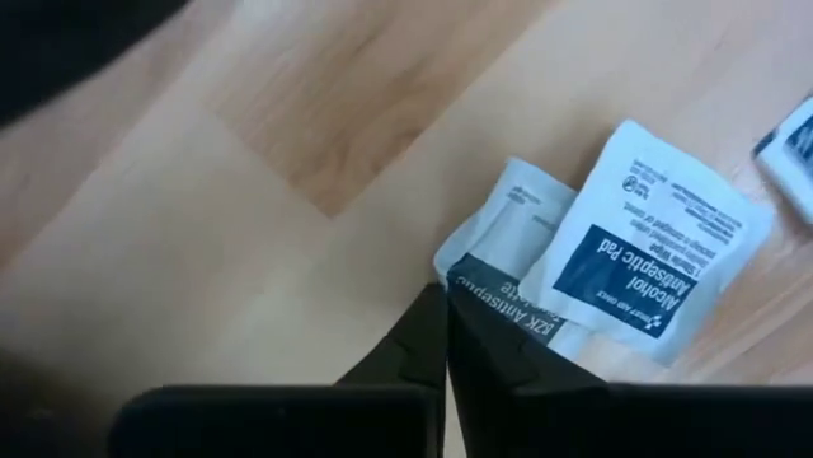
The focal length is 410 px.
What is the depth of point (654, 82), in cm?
9.2
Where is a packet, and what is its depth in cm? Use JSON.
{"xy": [662, 234], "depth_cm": 10.4}
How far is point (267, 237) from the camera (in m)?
0.091
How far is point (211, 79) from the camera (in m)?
0.080
